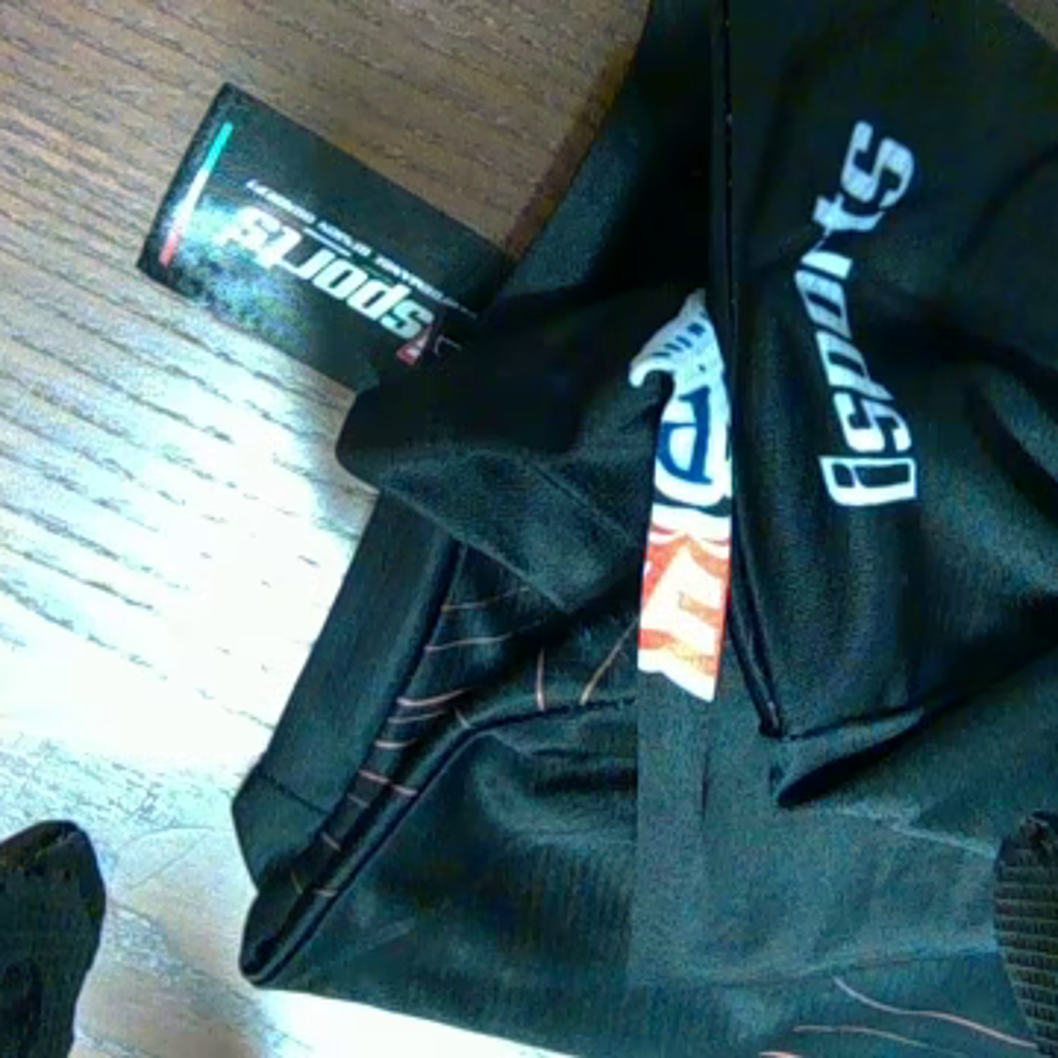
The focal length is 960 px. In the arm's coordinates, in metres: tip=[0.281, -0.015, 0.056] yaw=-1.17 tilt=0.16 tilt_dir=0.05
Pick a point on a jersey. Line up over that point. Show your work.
Jersey: pixel (927, 530)
Spot straight below the gripper: (524, 624)
Gap right in the image ≈ 0.062 m
Gap up in the image ≈ 0.018 m
Image right, in the arm's axes = (cos(yaw), sin(yaw)) = (cos(-1.17), sin(-1.17)) = (0.390, -0.921)
Image up, in the arm's axes = (-sin(yaw), cos(yaw)) = (0.921, 0.390)
Move = gap right × image right + gap up × image up = 0.062 × (0.390, -0.921) + 0.018 × (0.921, 0.390) = (0.041, -0.050) m
New position = tip + move = (0.281, -0.015) + (0.041, -0.050) = (0.322, -0.065) m
Length of the move = √(0.041² + (-0.050)²) = 0.065 m
Lined up already (within 0.02 m)? 0.065 ≥ 0.02, so no
